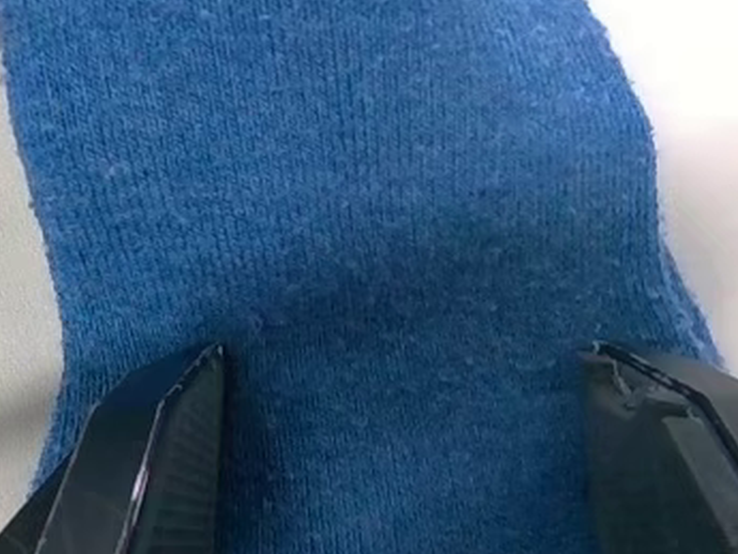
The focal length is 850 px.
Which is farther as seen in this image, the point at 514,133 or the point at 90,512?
the point at 514,133

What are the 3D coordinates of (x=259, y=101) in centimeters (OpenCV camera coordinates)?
(-1.3, -2.1, 9.8)

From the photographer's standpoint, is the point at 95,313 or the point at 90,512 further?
the point at 95,313

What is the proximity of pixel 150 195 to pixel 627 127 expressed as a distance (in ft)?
0.192

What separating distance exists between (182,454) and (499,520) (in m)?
0.039

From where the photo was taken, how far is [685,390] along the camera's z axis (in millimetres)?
80

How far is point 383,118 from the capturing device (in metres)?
0.099

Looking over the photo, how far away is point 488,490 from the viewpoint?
0.096 metres

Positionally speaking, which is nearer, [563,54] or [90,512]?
[90,512]

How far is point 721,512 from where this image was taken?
0.215 feet

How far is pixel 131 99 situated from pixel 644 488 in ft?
0.226

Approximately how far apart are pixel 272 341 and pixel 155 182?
0.023m

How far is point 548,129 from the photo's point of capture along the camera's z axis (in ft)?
0.334

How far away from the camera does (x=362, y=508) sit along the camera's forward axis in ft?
0.305

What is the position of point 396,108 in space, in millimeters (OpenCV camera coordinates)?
(3, -20, 100)

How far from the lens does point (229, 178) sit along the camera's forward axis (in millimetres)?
96

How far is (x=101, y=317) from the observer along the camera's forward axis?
94 mm

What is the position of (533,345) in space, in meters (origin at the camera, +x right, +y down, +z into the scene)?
(0.020, 0.008, 0.101)

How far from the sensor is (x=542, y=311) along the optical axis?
0.101 m

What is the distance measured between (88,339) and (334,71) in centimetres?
4.2
